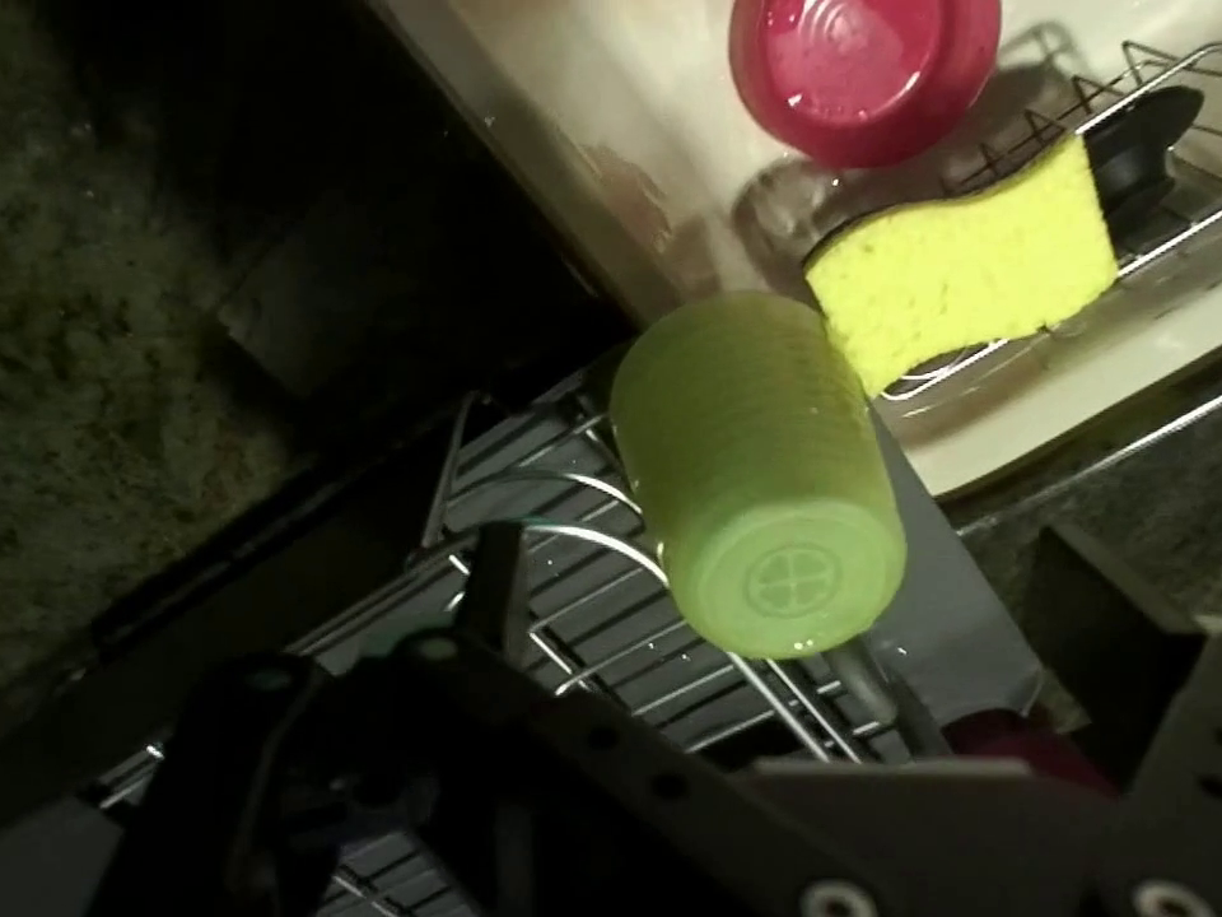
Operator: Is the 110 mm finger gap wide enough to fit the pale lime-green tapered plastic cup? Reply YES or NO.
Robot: YES.
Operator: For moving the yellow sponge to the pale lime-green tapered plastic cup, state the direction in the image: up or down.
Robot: Down.
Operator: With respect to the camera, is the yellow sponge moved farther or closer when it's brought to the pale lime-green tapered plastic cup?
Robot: Closer.
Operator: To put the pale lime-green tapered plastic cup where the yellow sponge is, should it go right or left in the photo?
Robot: Right.
